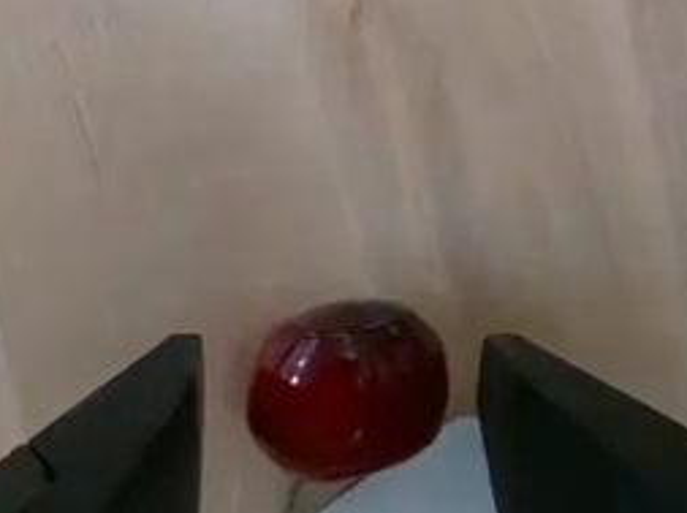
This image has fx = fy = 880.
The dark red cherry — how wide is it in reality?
The dark red cherry is approximately 24 mm in width.
